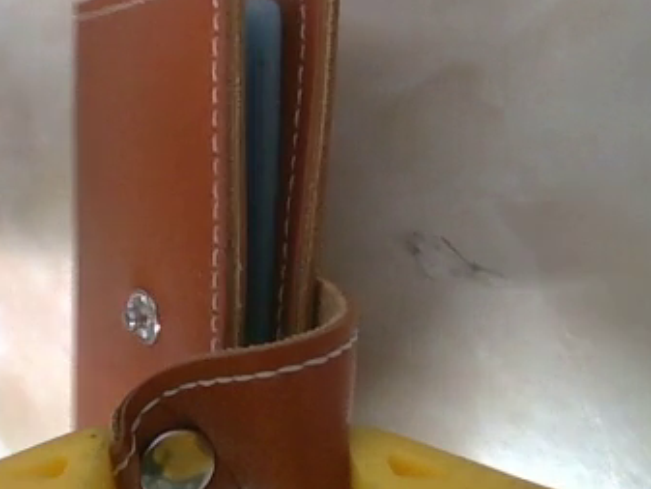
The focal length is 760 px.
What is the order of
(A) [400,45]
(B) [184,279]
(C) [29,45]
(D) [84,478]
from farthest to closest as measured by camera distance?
(C) [29,45], (A) [400,45], (B) [184,279], (D) [84,478]

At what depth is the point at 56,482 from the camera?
0.075 m

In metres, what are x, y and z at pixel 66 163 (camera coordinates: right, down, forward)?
(-0.060, -0.019, 0.171)

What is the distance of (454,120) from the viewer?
0.122 m

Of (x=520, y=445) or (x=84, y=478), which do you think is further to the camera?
(x=520, y=445)

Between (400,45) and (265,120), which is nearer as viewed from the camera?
(265,120)

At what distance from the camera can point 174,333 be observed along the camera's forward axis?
0.108m

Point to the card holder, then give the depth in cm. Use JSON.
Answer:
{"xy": [188, 267], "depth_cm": 10.2}

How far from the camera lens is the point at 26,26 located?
172 mm

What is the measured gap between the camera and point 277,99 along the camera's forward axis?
96 millimetres

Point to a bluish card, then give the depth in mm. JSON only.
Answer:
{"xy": [263, 153], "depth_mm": 96}

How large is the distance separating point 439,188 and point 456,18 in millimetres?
27

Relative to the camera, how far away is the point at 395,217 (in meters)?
0.130

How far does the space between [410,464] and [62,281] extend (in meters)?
0.119

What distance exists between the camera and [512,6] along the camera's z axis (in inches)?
4.53

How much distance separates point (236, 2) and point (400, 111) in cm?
4.5

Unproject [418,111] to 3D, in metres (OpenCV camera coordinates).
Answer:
(0.015, -0.022, 0.125)

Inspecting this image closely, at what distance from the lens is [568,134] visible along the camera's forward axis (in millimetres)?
114

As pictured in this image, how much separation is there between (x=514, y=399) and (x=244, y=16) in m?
0.073
